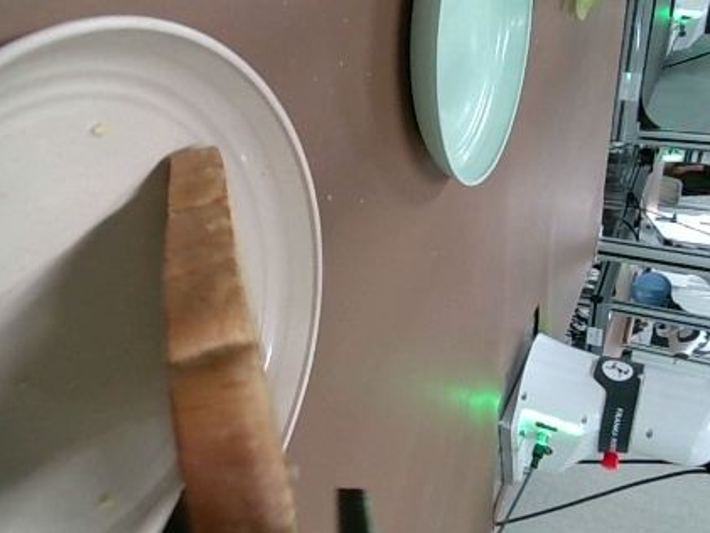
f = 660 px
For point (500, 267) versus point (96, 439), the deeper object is point (500, 267).
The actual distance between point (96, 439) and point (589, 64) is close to 0.98 m.
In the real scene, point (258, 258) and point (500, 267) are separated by 0.48 m, point to point.
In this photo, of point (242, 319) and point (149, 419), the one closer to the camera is point (242, 319).
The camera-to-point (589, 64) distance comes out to 1.01 m.
